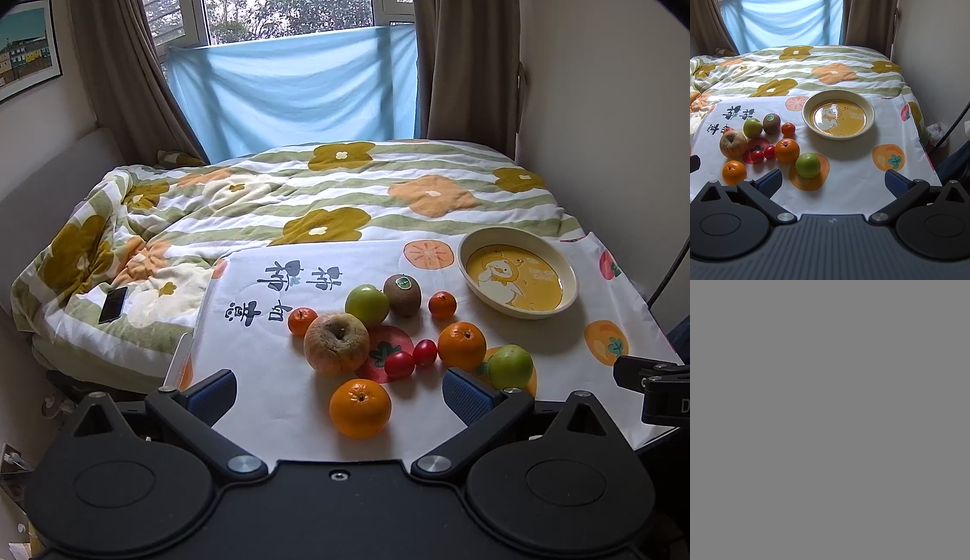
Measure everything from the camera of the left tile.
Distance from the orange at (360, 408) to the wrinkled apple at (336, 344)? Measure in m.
0.072 m

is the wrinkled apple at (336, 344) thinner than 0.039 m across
No

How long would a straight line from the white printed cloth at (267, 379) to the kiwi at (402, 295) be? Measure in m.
0.194 m

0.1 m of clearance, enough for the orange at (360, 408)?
Yes

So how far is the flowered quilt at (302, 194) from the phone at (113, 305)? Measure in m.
0.716 m

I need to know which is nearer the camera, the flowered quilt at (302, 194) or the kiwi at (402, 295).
The kiwi

